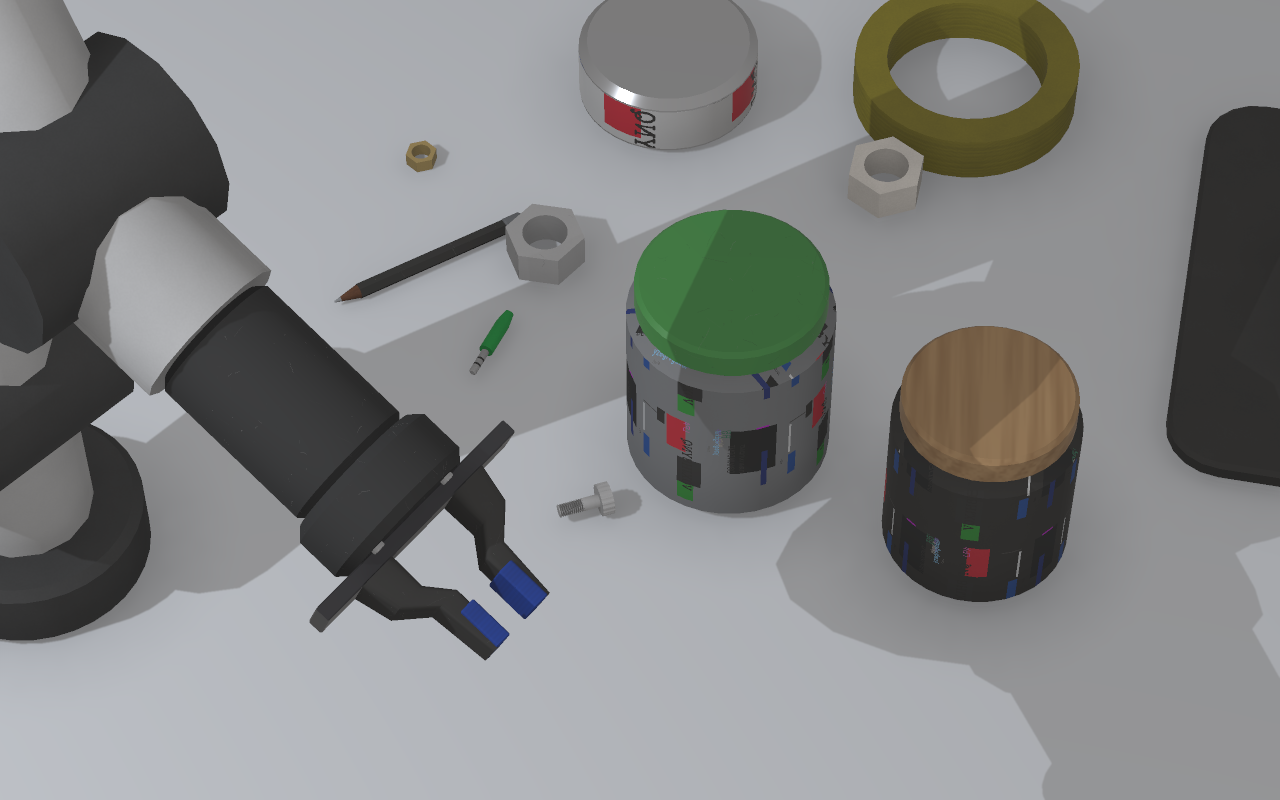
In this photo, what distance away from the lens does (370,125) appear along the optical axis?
1671 millimetres

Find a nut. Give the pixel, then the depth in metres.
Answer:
(889,162), 1.645 metres

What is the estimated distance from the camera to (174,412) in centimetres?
156.4

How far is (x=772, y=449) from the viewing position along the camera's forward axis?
1491 millimetres

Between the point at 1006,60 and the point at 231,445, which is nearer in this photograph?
the point at 231,445

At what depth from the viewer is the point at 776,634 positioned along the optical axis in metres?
1.49

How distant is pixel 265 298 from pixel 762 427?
34.4 cm

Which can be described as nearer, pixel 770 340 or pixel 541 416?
pixel 770 340

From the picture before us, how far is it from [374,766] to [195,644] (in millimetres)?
99

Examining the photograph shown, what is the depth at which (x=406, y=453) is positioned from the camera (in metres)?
1.17

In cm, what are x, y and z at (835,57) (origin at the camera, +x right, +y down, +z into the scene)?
(9.4, -16.6, 169.8)

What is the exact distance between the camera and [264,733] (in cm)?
145.9

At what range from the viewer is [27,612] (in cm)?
146.7

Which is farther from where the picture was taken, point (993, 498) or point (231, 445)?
point (993, 498)

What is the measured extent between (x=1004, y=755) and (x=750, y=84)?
1.223ft

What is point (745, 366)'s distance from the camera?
1447 millimetres

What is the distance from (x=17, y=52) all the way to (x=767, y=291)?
40.2cm

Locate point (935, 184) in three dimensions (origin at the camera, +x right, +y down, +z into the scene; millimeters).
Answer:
(139, -101, 1647)
